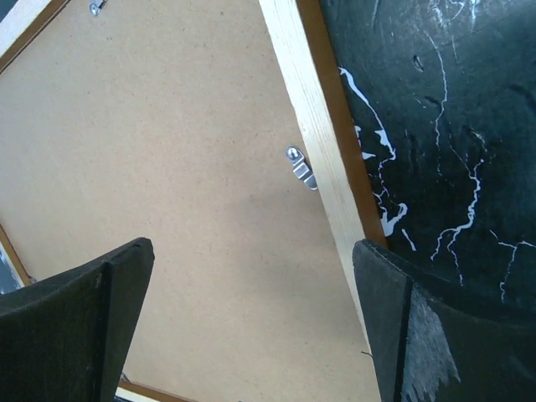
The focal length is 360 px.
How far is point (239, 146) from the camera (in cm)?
18.5
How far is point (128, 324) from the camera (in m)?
0.123
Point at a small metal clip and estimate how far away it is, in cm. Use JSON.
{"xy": [300, 167], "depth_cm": 16.9}
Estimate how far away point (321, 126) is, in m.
0.149
